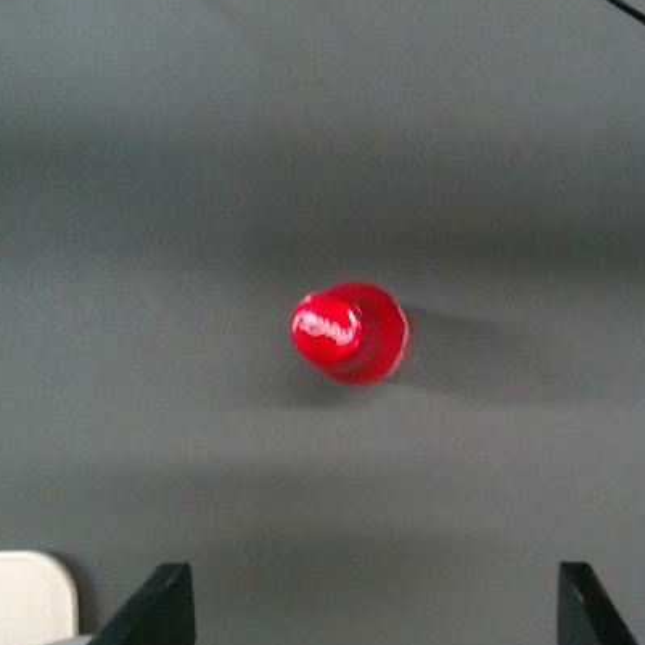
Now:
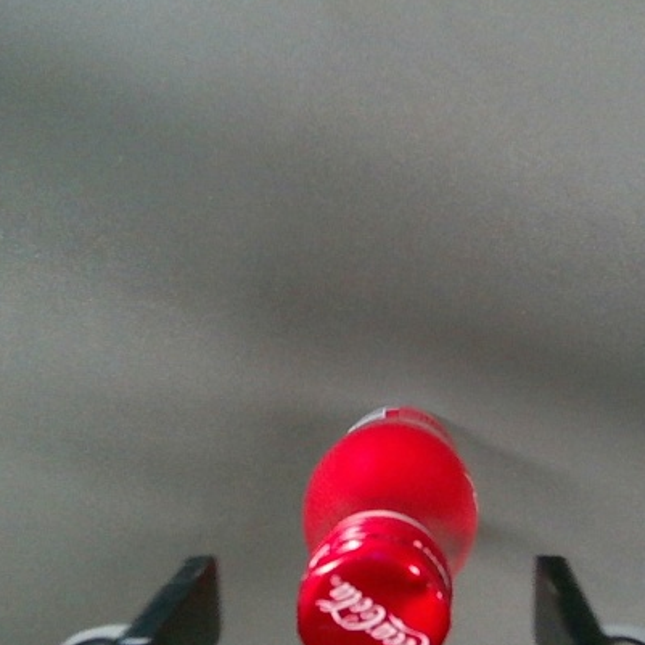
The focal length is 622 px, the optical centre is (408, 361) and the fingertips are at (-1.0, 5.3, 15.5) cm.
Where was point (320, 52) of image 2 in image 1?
[256, 74]
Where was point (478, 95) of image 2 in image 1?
[372, 76]
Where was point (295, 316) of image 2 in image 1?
[284, 258]
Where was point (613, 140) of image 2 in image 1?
[473, 83]
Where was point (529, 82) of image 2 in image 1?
[405, 57]
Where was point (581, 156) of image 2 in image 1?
[453, 100]
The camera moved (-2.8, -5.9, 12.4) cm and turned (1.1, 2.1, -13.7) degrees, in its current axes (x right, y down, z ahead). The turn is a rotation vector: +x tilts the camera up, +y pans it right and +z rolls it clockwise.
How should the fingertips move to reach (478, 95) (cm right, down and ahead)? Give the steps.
Same point in image 1: (372, 76)
Lens distortion: small
Without the rotation = (372, 76) rotated by (-1.1, -2.1, 13.7) degrees = (416, 87)
Disparity in x = 416 - 478 = -62 px
Pixels from centre = 416 - 408 = 8 px
Depth = (focal length × move right - pixels from centre × move ahead) / disparity = (622 × (-2.8) - 8 × 12.4) / (-62) = (-1741.6 - 99.2) / (-62) = -1840.8 / (-62) = 29.7 cm
Right of the camera = (x - centre x) × depth / focal length = (478 - 408) × 29.7 / 622 = 3.3 cm
Down from the camera = (y - centre y) × depth / focal length = (95 - 361) × 29.7 / 622 = -12.7 cm
From the fingertips = (right, down, depth) - fingertips = (3.3, -12.7, 29.7) - (-1.0, 5.3, 15.5) = (4.3, -18.0, 14.2) cm
Between the fingers? no
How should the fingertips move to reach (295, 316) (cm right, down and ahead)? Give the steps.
Same point in image 1: (284, 258)
Lens distortion: small
Without the rotation = (284, 258) rotated by (-1.1, -2.1, 13.7) degrees = (288, 240)
Disparity in y = 240 - 316 = -76 px
Pixels from centre = 240 - 361 = -121 px
Depth = (focal length × move down - pixels from centre × move ahead) / disparity = (622 × (-5.9) - (-121) × 12.4) / (-76) = (-3669.8 - (-1500.4)) / (-76) = -2169.4 / (-76) = 28.5 cm
Right of the camera = (x - centre x) × depth / focal length = (295 - 408) × 28.5 / 622 = -5.2 cm
Down from the camera = (y - centre y) × depth / focal length = (316 - 361) × 28.5 / 622 = -2.1 cm
From the fingertips = (right, down, depth) - fingertips = (-5.2, -2.1, 28.5) - (-1.0, 5.3, 15.5) = (-4.2, -7.4, 13.0) cm
Between the fingers? no
